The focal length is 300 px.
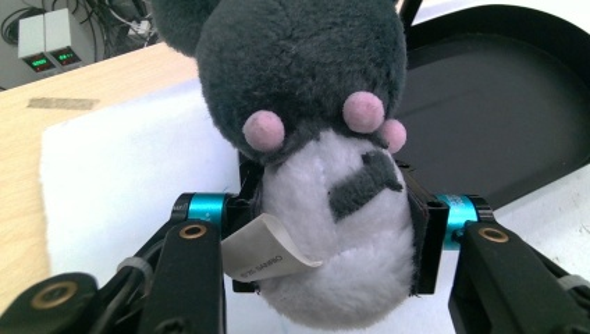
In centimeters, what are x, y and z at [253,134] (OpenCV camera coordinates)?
(-1.0, -0.8, 7.2)

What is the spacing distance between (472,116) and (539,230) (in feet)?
0.315

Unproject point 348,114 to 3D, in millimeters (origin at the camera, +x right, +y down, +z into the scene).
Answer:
(13, -13, 73)

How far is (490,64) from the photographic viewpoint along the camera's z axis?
0.266m

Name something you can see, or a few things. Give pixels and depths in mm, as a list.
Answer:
- white desk cover (125, 173): 230 mm
- plush toy (327, 167): 74 mm
- white fabric label (269, 251): 75 mm
- black oval tray (501, 110): 245 mm

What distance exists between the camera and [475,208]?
0.087m

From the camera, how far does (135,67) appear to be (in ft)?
0.989

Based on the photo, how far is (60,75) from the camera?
0.986ft

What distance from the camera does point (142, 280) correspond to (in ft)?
0.216

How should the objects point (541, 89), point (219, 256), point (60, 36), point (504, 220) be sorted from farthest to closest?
point (60, 36) > point (541, 89) > point (504, 220) > point (219, 256)

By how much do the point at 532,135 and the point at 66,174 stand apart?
1.193 ft

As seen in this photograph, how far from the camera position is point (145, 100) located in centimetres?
25.8

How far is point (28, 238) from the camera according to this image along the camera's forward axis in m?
0.226

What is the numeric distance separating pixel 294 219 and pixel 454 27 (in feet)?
0.903

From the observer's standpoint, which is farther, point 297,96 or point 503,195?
point 503,195

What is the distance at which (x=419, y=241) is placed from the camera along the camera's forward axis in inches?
3.04

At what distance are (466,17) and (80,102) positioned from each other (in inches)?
14.24

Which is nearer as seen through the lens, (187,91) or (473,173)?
(473,173)
